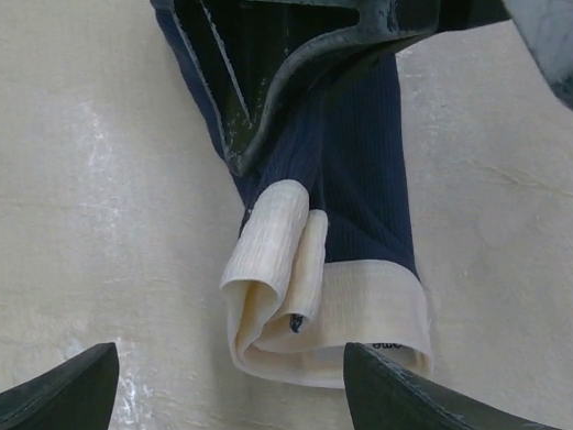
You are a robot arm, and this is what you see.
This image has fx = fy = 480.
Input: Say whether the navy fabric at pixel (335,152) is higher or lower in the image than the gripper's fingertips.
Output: The navy fabric at pixel (335,152) is higher in the image.
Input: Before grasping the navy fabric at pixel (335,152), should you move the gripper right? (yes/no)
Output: Yes
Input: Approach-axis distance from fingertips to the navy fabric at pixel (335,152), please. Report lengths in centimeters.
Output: Roughly 9.3 cm ahead of the tips.
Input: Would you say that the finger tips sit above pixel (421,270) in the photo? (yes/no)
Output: No.
